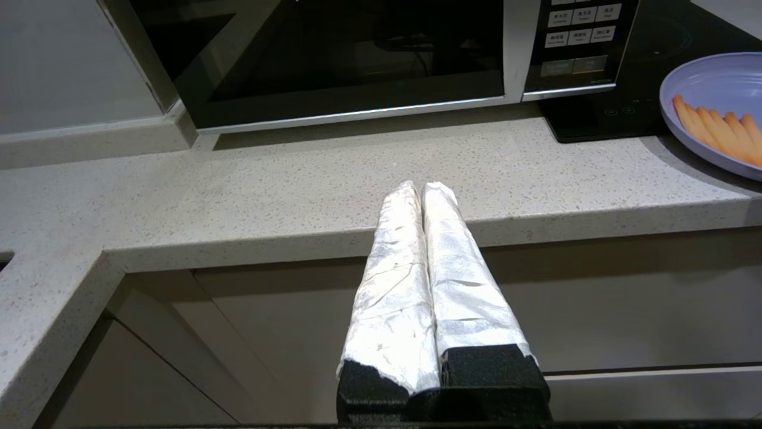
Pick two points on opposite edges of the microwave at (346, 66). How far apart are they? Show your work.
True size ≈ 48.9 cm
Opposite edges: (164, 66), (620, 66)
Apparent size = 620 − 164 = 456 px
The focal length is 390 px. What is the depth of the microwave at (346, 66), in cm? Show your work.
Distance from the camera = focal length × true size / apparent size = 390 × 48.9 / 456 = 41.8 cm
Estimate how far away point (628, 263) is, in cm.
41.2
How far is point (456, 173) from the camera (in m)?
0.41
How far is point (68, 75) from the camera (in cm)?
46.1
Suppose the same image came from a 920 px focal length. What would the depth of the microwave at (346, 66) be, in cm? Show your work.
Distance from the camera = focal length × true size / apparent size = 920 × 48.9 / 456 = 98.7 cm
